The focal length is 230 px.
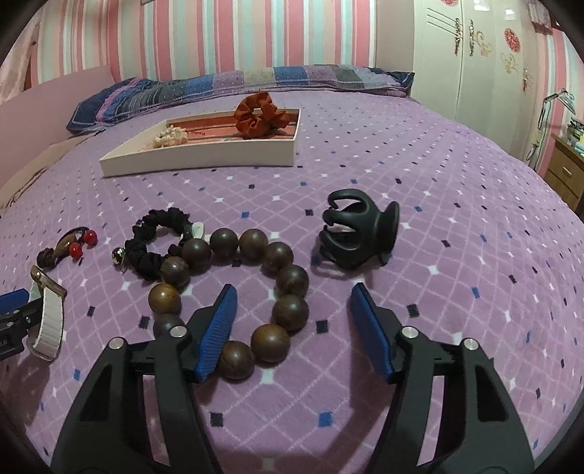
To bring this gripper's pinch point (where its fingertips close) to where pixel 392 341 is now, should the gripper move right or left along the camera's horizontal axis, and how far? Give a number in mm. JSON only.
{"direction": "right", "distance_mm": 36}

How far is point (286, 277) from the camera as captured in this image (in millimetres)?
121

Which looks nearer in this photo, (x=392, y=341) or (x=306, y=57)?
(x=392, y=341)

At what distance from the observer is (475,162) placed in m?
0.309

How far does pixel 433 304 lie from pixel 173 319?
14.4 cm

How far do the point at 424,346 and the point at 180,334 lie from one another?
8.7 centimetres

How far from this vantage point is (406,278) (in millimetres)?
126

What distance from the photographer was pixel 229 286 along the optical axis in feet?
0.359

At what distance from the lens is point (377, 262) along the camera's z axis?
0.139m

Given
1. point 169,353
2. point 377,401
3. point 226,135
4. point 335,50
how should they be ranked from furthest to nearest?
1. point 335,50
2. point 226,135
3. point 377,401
4. point 169,353

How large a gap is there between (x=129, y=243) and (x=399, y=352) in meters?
0.178

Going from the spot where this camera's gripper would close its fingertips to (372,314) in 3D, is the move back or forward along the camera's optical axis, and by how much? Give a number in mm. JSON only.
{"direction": "back", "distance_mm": 43}

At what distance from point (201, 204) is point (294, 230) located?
0.311 feet

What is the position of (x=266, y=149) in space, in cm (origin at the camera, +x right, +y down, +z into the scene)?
(-2.9, -9.7, 25.3)

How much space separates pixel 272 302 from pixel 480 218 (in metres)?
0.217

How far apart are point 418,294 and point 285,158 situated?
20.7 centimetres

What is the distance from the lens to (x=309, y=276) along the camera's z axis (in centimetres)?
13.5

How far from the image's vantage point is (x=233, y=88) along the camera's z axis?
3.116 feet

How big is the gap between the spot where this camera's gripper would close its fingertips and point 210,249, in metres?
0.060

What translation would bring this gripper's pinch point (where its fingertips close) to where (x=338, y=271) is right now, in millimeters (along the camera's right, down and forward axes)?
(28, -12, 8)

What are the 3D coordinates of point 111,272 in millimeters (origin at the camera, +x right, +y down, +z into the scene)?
(-141, 31, 133)

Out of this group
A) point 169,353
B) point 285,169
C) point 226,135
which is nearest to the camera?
point 169,353

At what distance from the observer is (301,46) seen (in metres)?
1.283

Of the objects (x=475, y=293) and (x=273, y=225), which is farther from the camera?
(x=273, y=225)

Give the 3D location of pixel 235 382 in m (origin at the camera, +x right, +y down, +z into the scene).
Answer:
(-0.027, 0.073, 0.090)

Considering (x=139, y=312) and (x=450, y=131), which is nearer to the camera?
(x=139, y=312)

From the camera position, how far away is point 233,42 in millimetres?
1219
